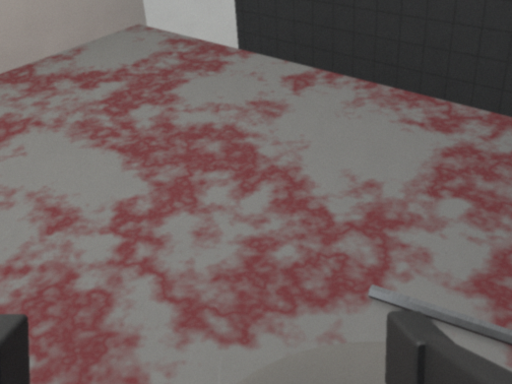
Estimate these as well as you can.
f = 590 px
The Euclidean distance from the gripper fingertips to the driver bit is 180 millimeters.
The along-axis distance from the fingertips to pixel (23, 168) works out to 313 millimeters.
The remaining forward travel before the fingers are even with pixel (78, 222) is 244 millimeters.
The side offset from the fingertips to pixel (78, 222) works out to 82 millimeters to the left.
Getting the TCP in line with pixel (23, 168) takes 136 millimeters to the left and 13 millimeters up.
